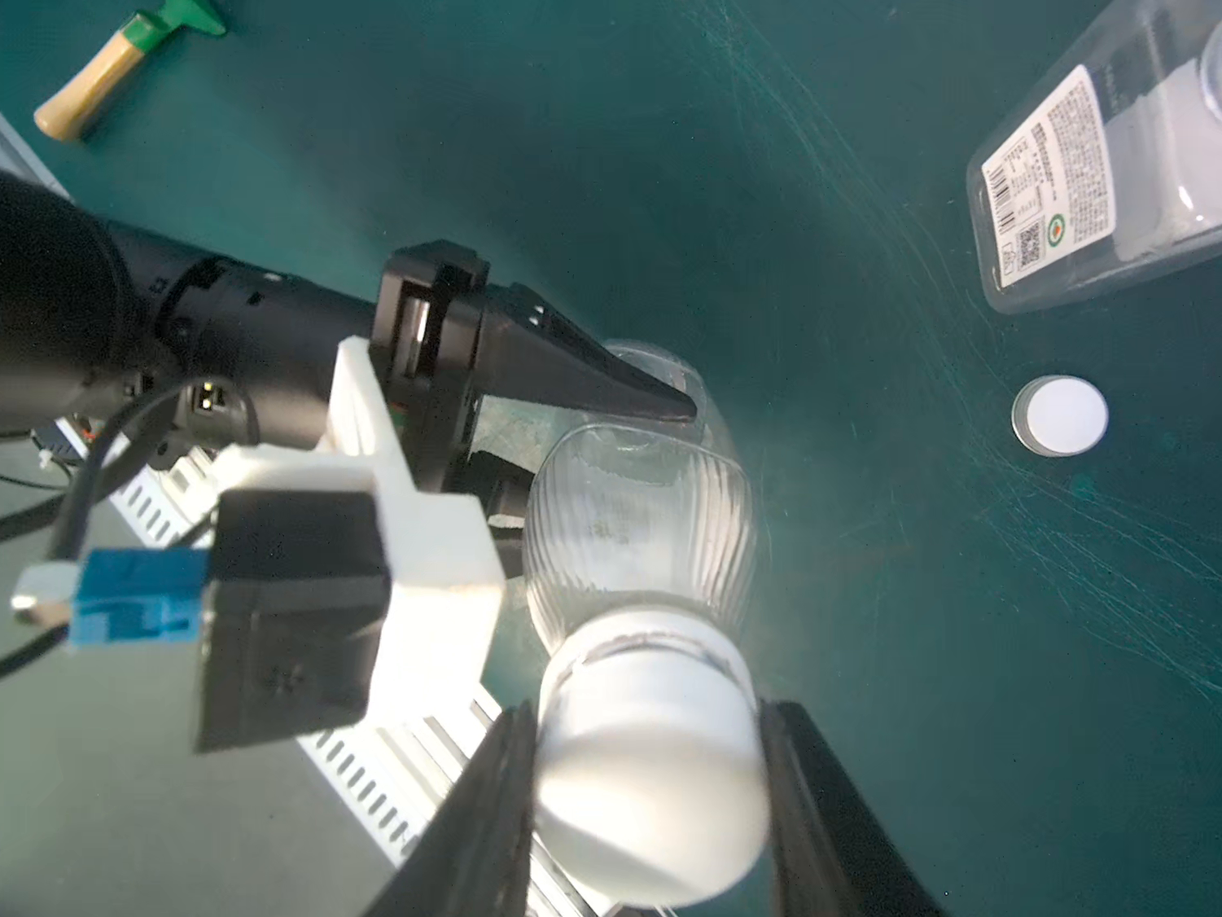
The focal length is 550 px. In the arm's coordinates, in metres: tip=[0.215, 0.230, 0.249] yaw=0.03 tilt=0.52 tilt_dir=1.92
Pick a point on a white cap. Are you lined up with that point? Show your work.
White cap: pixel (652, 786)
Going straight down, the gripper lands at: (660, 746)
Gap right in the picture ≈ 0.000 m
Gap up in the picture ≈ 0.000 m
Picture right, in the arm's axes = (cos(yaw), sin(yaw)) = (cos(0.03), sin(0.03)) = (1.000, 0.030)
Picture up, in the arm's axes = (-sin(yaw), cos(yaw)) = (-0.030, 1.000)
Move = gap right · picture right + gap up · picture up = 0.000 · (1.000, 0.030) + 0.000 · (-0.030, 1.000) = (0.000, 0.000) m
Target = tip + move = (0.215, 0.230) + (0.000, 0.000) = (0.215, 0.230) m
Length of the move = √(0.000² + 0.000²) = 0.000 m
Lined up (within 0.02 m)? 0.000 < 0.02, so yes
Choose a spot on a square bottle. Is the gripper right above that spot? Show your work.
Square bottle: pixel (1167, 165)
Going straight down, the gripper lands at: (660, 746)
Gap right in the picture ≈ 0.148 m
Gap up in the picture ≈ 0.132 m
Picture right, in the arm's axes = (cos(yaw), sin(yaw)) = (cos(0.03), sin(0.03)) = (1.000, 0.030)
Picture up, in the arm's axes = (-sin(yaw), cos(yaw)) = (-0.030, 1.000)
Move = gap right · picture right + gap up · picture up = 0.148 · (1.000, 0.030) + 0.132 · (-0.030, 1.000) = (0.144, 0.136) m
Target = tip + move = (0.215, 0.230) + (0.144, 0.136) = (0.359, 0.366) m
Length of the move = √(0.144² + 0.136²) = 0.198 m
Lined up (within 0.02 m)? 0.198 ≥ 0.02, so no
